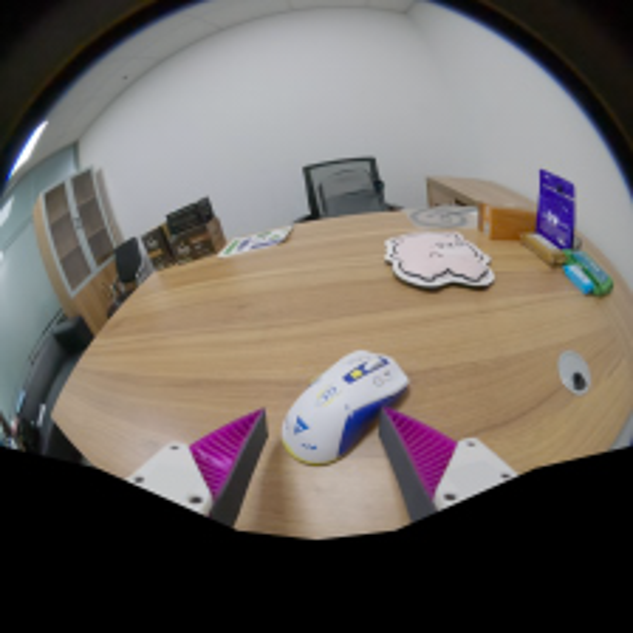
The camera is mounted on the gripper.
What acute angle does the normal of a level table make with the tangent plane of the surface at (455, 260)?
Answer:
85 deg
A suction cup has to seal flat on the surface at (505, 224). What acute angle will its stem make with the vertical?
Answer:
85 deg
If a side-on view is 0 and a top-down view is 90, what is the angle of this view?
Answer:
36 deg
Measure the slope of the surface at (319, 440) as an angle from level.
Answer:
44 deg
